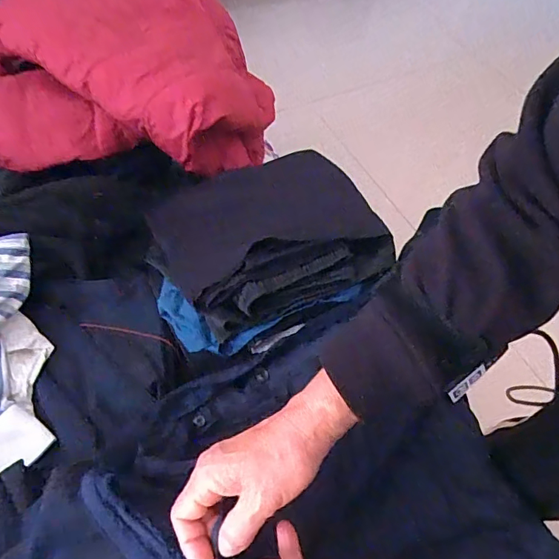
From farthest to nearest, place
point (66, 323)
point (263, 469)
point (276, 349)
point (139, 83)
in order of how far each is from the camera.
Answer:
1. point (139, 83)
2. point (66, 323)
3. point (276, 349)
4. point (263, 469)

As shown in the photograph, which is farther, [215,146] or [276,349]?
[215,146]

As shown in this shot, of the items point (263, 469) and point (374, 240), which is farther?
point (374, 240)

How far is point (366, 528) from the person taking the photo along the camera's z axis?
562 mm

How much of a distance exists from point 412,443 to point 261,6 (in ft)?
6.344

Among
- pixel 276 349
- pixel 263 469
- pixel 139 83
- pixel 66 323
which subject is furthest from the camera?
pixel 139 83

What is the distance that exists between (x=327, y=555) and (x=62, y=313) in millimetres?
459

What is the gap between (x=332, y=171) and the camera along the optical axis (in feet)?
2.249

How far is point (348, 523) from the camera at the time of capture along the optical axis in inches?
22.17

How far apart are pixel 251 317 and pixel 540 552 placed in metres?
0.431

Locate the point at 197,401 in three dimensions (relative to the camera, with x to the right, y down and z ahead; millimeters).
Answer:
(-95, 141, 546)

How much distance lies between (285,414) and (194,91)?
0.559m

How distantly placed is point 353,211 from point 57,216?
0.423 metres

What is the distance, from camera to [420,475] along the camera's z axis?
58.9 cm

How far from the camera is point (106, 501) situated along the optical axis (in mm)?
373

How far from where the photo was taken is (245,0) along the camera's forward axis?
1.991 meters

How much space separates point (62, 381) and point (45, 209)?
0.251 m

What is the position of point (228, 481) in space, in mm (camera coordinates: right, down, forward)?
(-35, 141, 327)

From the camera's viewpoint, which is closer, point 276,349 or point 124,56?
point 276,349

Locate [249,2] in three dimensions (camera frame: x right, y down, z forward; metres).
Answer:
(-0.120, -1.114, 1.995)

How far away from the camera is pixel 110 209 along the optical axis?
0.740 meters

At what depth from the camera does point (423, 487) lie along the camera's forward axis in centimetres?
58.4

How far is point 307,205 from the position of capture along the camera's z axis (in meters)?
0.636
